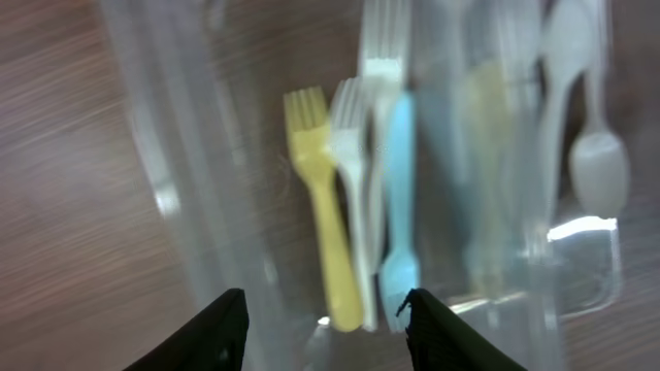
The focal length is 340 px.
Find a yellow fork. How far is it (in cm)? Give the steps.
Pixel: (305, 112)
Opposite edges: (300, 90), (344, 331)
Span in the image = sqrt((344 - 300)^2 + (331 - 90)^2) = 245 px
Physical span ≈ 16.0 cm
Depth = focal length * physical span / span in the image = 340 * 16.0 / 245 = 22.2 cm
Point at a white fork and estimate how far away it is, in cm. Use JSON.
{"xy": [349, 104], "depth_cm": 21.0}
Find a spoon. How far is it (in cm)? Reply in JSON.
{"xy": [567, 49], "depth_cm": 21.5}
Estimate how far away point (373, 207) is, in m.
0.22
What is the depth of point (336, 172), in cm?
21.7
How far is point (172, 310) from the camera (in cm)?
22.8
